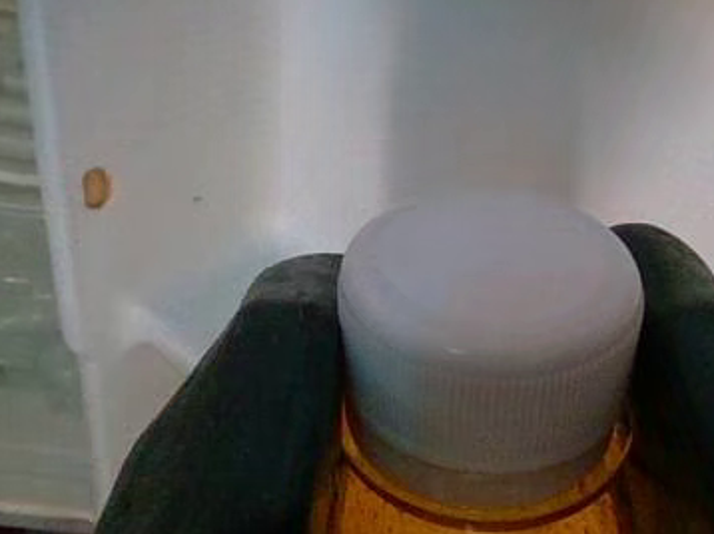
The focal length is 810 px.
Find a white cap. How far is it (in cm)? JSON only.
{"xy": [491, 305], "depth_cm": 6.9}
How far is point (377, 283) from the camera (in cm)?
7.2
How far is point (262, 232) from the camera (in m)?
0.269
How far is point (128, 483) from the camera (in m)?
0.062
